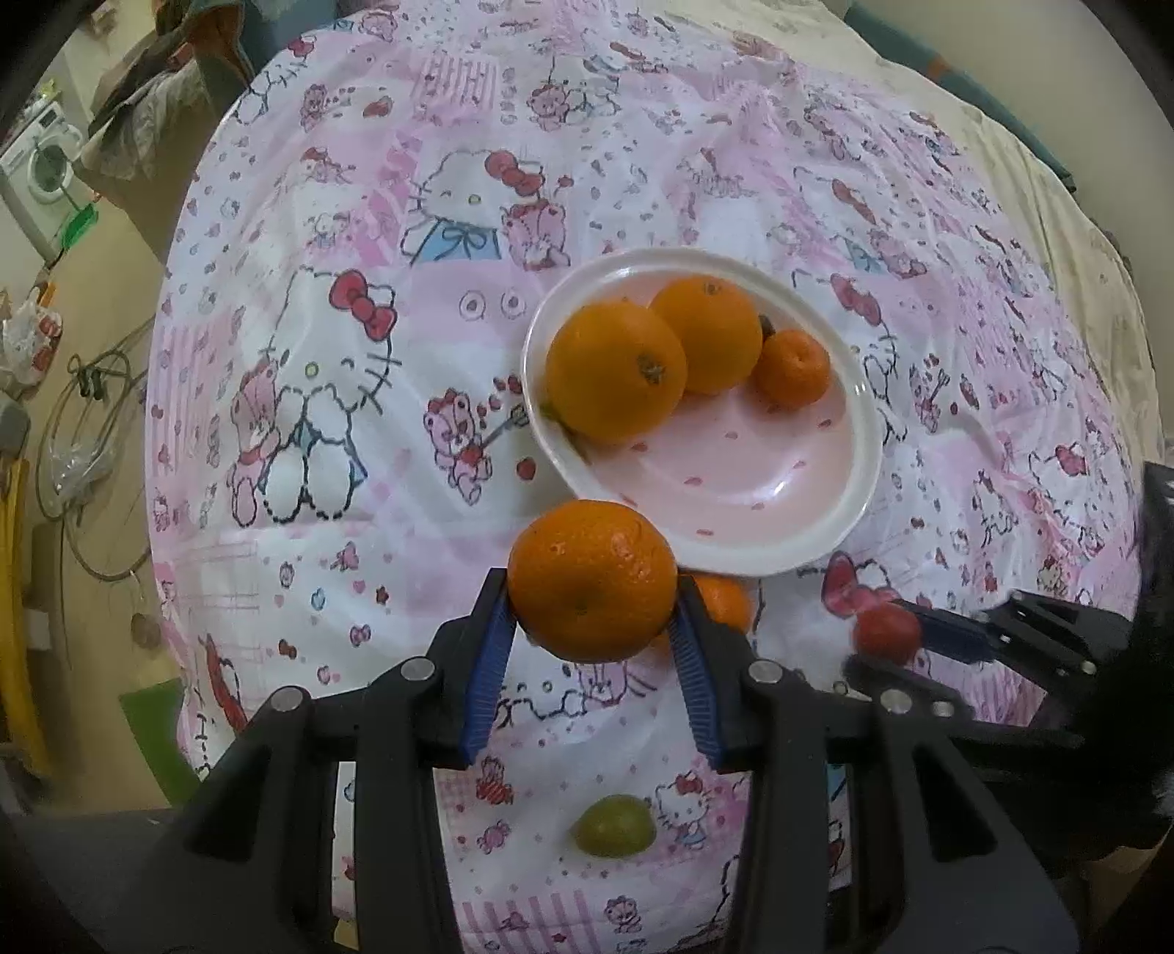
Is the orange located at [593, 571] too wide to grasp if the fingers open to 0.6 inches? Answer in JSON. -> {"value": true}
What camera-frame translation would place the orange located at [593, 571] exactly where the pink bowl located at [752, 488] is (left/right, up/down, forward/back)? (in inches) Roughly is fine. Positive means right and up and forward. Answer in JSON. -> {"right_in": 3, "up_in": 1, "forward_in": 5}
